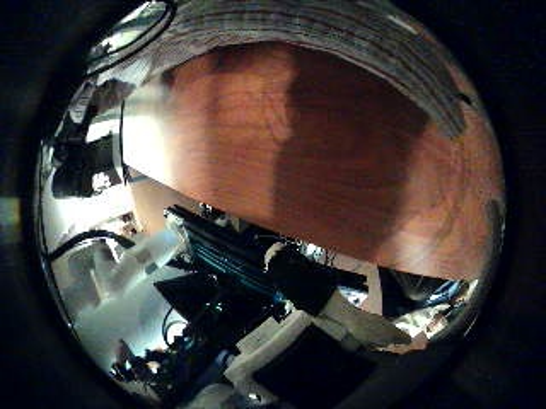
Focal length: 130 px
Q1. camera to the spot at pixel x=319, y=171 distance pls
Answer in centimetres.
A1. Depth: 9.8 centimetres.

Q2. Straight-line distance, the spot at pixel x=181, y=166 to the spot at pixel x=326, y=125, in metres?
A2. I get 0.201 metres.

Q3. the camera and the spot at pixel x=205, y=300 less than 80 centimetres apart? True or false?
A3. True.

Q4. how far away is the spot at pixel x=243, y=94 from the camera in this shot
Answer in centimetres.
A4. It's roughly 10.0 centimetres from the lens.

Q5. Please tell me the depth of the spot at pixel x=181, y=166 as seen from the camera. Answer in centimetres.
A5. It's roughly 17.4 centimetres from the lens.

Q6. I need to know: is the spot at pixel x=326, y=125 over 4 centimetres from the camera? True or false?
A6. True.

